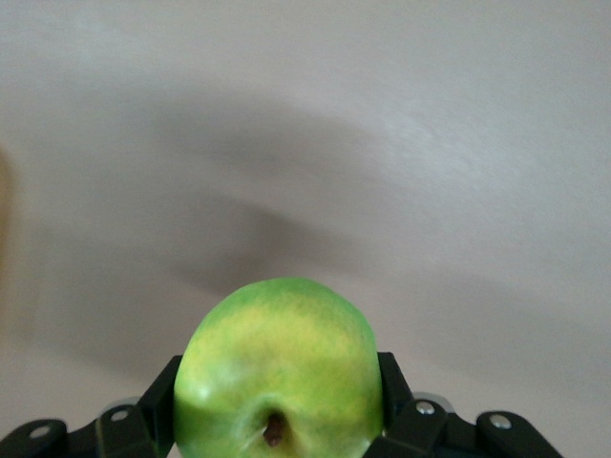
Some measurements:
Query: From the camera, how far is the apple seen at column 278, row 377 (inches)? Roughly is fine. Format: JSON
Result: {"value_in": 4}
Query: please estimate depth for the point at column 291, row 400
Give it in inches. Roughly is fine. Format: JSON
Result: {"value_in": 4}
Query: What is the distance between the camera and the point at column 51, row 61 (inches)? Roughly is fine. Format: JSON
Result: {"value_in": 11}
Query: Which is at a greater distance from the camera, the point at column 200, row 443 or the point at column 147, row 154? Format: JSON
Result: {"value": "point at column 147, row 154"}
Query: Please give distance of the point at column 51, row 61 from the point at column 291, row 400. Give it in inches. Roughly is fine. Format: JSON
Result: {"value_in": 12}
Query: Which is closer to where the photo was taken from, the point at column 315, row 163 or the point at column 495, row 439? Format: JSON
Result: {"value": "point at column 495, row 439"}
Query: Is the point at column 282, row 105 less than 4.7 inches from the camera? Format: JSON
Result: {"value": false}
